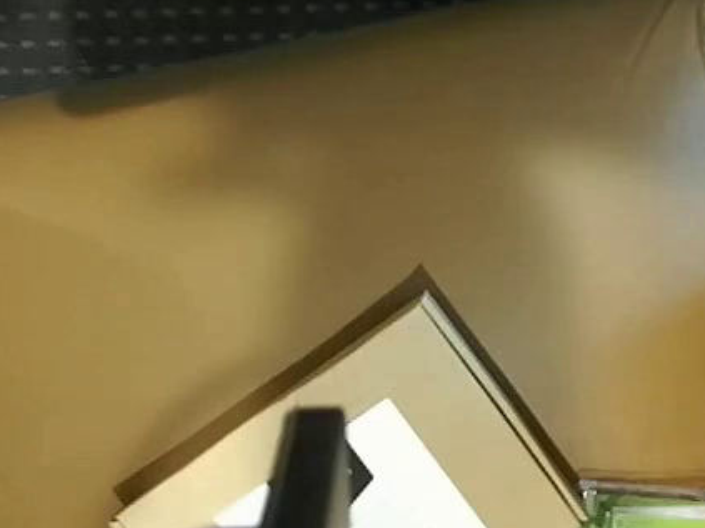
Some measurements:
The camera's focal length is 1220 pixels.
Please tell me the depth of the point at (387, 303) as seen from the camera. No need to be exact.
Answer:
0.72m
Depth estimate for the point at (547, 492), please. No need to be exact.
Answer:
0.69m
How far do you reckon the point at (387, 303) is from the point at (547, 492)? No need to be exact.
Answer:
0.14m
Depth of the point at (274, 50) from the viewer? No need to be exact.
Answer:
0.77m
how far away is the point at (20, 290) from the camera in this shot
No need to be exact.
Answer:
0.73m
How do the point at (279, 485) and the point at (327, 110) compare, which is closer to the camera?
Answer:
the point at (279, 485)
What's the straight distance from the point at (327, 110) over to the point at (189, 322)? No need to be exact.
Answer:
0.15m
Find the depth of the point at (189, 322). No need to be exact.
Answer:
0.73m
